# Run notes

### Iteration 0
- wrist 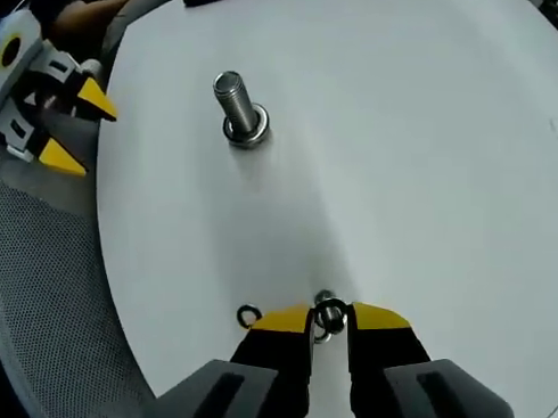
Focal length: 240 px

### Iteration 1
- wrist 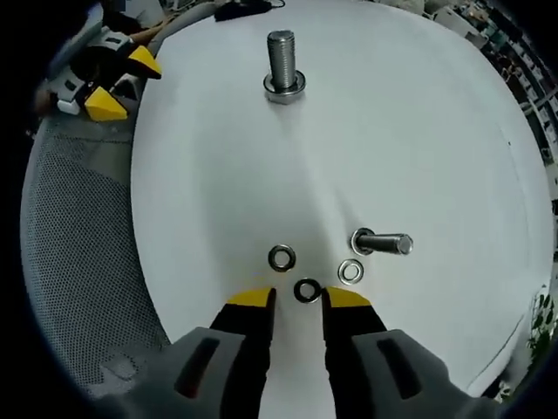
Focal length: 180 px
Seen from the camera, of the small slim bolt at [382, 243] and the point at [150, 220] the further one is the point at [150, 220].
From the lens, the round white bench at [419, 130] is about 142 mm away.
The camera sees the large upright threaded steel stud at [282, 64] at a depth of 105 mm.
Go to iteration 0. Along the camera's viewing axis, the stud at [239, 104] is 141 mm out.
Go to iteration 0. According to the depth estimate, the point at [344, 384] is 144 mm from the camera.
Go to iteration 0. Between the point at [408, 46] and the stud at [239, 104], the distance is 211 mm.
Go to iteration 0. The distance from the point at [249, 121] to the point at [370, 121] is 101 mm.
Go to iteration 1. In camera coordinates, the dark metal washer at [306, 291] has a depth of 123 mm.
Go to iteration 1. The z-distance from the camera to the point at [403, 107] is 146 mm.
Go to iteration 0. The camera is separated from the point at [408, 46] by 196 mm.
